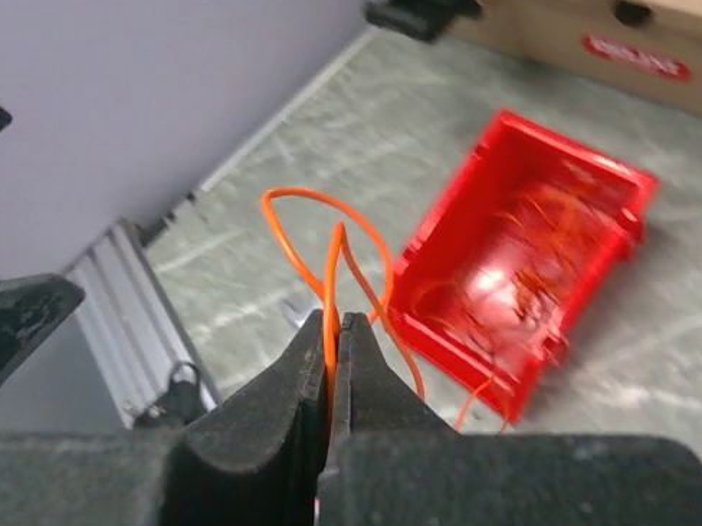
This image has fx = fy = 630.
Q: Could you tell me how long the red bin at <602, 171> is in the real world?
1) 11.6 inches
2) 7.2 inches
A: 2)
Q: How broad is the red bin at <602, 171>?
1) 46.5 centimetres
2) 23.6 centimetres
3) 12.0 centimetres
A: 3)
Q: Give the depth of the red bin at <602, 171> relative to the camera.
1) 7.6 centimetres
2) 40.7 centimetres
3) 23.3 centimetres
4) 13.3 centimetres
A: 2)
